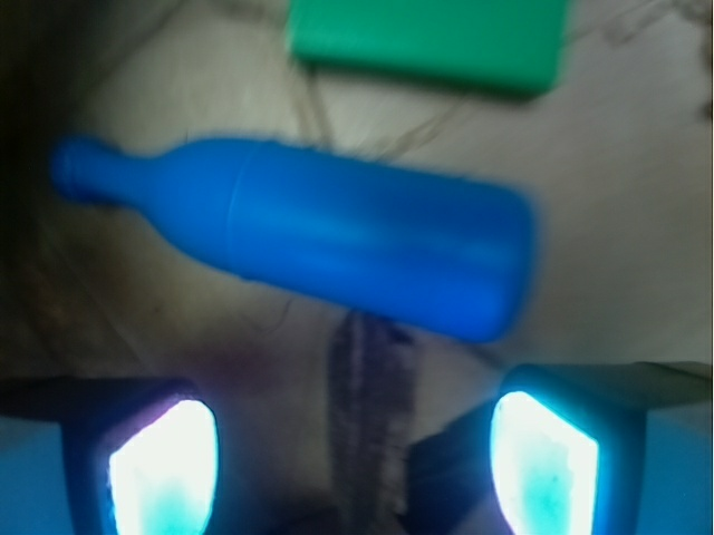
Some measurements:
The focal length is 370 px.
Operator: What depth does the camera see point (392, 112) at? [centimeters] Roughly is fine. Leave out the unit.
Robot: 9
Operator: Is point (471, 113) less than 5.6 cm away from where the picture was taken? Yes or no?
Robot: No.
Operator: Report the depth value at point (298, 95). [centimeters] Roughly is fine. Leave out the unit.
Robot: 9
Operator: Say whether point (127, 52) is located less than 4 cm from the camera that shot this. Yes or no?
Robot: No.
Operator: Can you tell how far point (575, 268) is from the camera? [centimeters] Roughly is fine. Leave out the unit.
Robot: 10
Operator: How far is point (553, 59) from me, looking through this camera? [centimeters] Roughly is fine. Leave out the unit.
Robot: 8
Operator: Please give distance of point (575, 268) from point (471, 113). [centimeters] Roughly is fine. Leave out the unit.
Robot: 5
